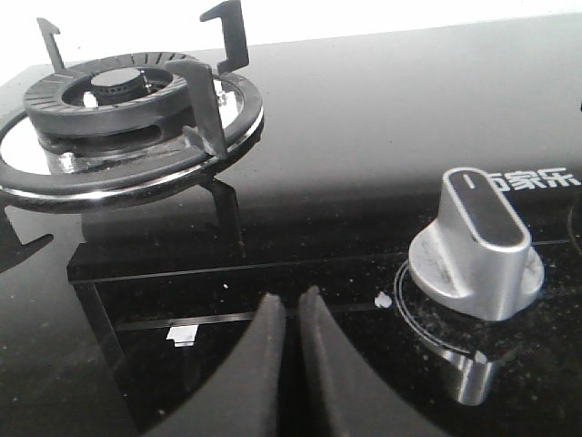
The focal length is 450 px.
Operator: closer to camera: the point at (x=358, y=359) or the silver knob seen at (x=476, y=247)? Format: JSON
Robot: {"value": "point at (x=358, y=359)"}
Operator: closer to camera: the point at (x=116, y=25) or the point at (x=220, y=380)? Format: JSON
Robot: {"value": "point at (x=220, y=380)"}
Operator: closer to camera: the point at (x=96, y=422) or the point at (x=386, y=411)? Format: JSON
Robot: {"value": "point at (x=386, y=411)"}
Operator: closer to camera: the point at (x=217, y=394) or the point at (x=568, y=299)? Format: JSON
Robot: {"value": "point at (x=217, y=394)"}
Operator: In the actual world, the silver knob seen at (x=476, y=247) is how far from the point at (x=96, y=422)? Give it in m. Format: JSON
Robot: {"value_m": 0.124}
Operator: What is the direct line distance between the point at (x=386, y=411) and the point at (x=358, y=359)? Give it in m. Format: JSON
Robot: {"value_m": 0.016}
